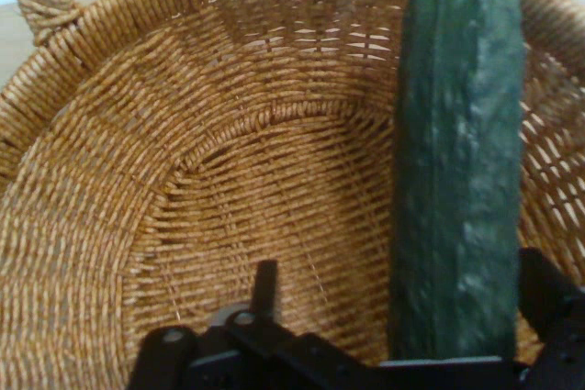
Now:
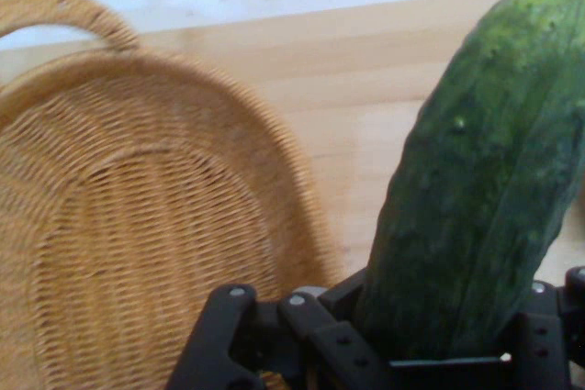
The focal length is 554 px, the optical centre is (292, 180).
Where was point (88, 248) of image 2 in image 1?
[212, 267]
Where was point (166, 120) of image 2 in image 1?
[317, 66]
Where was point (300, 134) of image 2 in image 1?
hidden
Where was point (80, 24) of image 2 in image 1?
out of view
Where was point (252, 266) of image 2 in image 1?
hidden
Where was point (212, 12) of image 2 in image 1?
out of view
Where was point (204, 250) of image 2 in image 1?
hidden
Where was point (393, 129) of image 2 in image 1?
out of view
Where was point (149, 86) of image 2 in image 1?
[307, 4]
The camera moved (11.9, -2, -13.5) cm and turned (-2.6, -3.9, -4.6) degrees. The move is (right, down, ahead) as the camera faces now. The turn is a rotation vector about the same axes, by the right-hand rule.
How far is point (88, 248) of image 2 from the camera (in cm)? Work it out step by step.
Match in image 1: (212, 267)
Lens distortion: small
Corrected for the turn = (212, 267) rotated by (2.6, 3.9, 4.6) degrees = (245, 236)
Parallax in x = 245 - 88 = 157 px
Pixels from centre = 245 - 292 = -47 px
Depth = (focal length × move right - pixels from centre × move ahead) / parallax = (554 × 11.9 - (-47) × (-13.5)) / 157 = (6592.6 - 634.5) / 157 = 5958.1 / 157 = 37.9 cm
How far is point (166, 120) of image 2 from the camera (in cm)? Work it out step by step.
Match in image 1: (317, 66)
Lens distortion: small
Corrected for the turn = (317, 66) rotated by (2.6, 3.9, 4.6) degrees = (366, 43)
Parallax in x = 366 - 166 = 200 px
Pixels from centre = 366 - 292 = 74 px
Depth = (focal length × move right - pixels from centre × move ahead) / parallax = (554 × 11.9 - 74 × (-13.5)) / 200 = (6592.6 - (-999)) / 200 = 7591.6 / 200 = 38.0 cm
